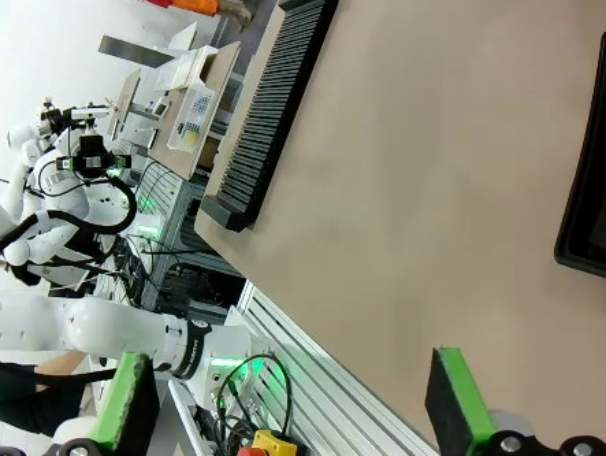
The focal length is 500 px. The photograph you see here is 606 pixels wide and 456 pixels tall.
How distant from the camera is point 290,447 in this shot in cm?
76.8

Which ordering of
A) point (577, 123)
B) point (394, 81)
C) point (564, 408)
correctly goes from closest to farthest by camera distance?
point (564, 408) → point (577, 123) → point (394, 81)

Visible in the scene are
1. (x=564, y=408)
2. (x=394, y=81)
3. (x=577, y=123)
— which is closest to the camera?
(x=564, y=408)

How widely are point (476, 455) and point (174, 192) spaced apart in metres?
1.999

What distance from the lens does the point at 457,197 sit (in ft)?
1.539

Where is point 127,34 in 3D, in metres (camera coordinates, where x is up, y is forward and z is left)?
(1.957, 4.506, 1.757)

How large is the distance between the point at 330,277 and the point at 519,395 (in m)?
0.307

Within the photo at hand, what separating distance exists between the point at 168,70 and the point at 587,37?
2728mm

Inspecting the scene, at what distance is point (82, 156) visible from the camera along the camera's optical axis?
929 mm

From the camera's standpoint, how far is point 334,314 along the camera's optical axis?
58.6cm

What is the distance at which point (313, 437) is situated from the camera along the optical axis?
30.65 inches

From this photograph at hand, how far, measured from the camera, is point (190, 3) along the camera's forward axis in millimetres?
4205

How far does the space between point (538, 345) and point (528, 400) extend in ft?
0.142

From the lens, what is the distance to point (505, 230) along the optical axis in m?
0.407

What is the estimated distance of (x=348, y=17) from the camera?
2.532 ft

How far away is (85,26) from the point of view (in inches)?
167.49

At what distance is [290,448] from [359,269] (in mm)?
385

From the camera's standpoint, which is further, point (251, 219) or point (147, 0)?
point (147, 0)

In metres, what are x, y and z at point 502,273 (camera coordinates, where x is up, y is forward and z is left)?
(-0.039, 0.399, -0.172)

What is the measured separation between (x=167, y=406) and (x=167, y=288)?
0.997 meters

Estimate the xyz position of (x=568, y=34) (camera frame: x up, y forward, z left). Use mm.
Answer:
(177, 388, -249)

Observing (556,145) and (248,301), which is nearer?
(556,145)

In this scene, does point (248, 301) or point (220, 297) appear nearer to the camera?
point (248, 301)
